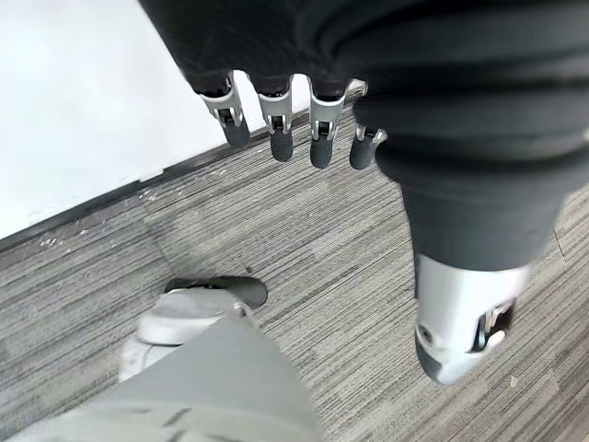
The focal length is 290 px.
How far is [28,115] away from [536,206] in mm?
341

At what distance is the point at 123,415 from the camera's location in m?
0.106

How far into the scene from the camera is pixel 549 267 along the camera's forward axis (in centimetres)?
79.6

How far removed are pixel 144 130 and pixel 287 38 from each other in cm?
36.4

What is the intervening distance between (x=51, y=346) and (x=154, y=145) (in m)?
0.385

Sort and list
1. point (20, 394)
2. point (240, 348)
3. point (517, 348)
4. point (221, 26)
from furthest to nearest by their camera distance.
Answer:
1. point (517, 348)
2. point (20, 394)
3. point (240, 348)
4. point (221, 26)

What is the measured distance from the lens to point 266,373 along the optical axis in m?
0.169

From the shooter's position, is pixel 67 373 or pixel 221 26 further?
pixel 67 373

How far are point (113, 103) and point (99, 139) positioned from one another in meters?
0.070

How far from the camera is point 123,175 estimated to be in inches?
17.72

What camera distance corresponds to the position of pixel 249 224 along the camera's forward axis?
580 millimetres

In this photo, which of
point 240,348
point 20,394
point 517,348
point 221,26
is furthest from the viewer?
point 517,348

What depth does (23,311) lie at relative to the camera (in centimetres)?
47.5

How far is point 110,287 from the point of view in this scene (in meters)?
0.511

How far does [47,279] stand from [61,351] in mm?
124

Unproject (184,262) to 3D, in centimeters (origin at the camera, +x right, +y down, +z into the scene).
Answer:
(-22.1, 4.9, 54.6)

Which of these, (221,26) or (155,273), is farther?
(155,273)

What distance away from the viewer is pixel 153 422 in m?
0.104

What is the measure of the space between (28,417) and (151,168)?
0.462 metres

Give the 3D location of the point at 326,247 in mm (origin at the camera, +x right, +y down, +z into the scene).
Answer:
(55, 22, 622)

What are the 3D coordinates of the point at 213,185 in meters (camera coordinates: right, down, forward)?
(-0.173, -0.102, 0.564)

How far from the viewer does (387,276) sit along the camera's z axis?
660 millimetres

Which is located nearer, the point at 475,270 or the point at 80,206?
the point at 475,270
